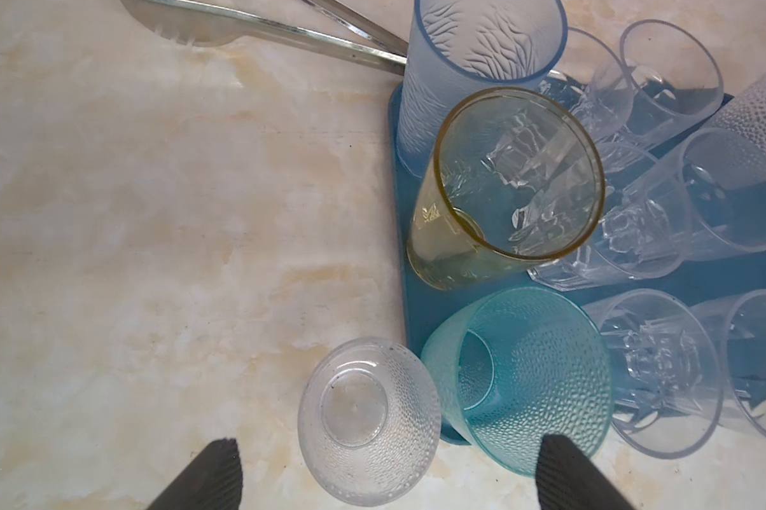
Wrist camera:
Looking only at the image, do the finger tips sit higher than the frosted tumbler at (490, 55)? no
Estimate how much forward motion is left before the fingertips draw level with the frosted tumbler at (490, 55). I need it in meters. 0.245 m
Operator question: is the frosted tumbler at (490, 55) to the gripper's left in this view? no
